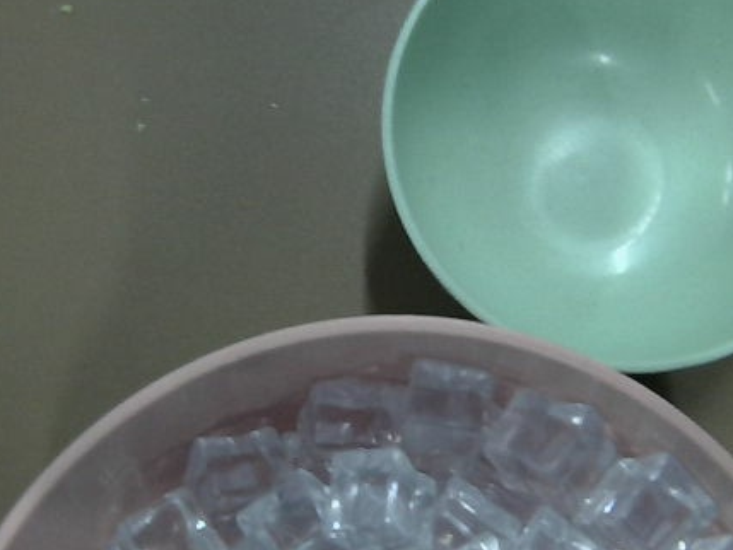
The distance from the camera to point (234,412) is 8 in.
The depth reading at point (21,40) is 11 in.
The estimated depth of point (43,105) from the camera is 11 in.
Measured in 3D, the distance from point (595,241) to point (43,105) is 8 in.
